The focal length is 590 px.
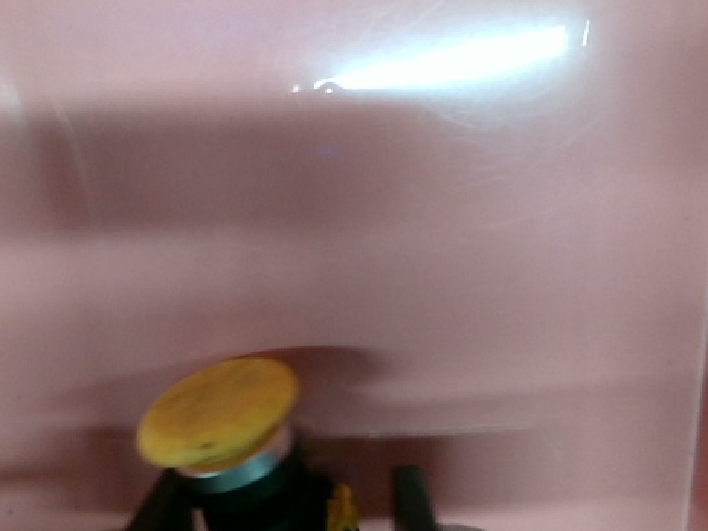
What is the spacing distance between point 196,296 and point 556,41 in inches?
4.13

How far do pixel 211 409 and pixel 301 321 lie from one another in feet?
0.104

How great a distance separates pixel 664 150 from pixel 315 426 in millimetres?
111

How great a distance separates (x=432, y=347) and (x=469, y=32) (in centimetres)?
7.6

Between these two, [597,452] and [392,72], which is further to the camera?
[597,452]

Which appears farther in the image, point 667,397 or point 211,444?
point 667,397

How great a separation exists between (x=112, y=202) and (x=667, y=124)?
0.133 m

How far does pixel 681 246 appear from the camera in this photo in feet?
0.477

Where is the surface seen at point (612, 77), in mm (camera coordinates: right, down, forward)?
(58, -43, 137)

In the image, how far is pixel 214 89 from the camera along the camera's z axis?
13.8cm

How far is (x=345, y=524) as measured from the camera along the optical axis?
15.0 cm

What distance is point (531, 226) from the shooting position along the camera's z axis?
14.6 cm

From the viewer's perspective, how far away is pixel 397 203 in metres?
0.145

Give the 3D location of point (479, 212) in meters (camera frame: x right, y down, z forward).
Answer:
(0.030, -0.013, 0.145)

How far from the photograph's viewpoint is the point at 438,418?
159 mm

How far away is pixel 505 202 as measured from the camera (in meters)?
0.144

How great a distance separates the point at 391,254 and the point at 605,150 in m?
0.055

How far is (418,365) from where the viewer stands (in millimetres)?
155

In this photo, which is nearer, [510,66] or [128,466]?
[510,66]

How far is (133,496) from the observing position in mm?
167

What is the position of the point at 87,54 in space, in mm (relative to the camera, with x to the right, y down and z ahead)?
(-62, -49, 136)
